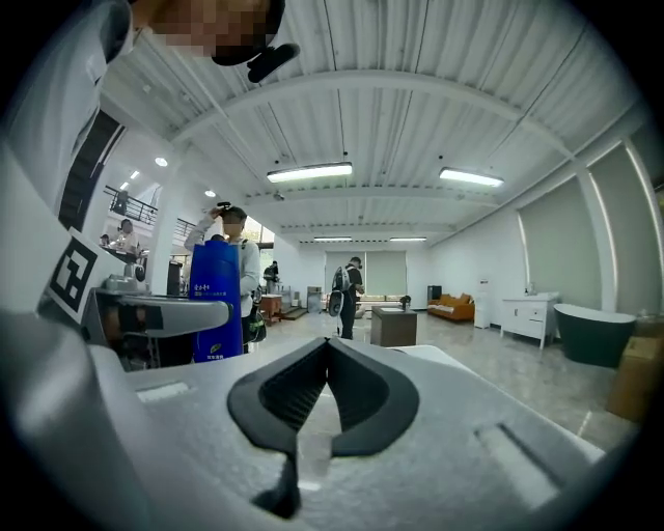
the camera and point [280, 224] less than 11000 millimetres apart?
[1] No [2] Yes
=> 2
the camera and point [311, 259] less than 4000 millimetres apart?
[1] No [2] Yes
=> 1
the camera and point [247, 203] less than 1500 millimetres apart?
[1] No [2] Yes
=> 1
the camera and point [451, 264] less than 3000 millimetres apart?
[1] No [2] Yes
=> 1
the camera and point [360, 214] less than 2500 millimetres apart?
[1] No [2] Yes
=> 1
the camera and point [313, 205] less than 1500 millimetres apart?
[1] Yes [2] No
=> 2
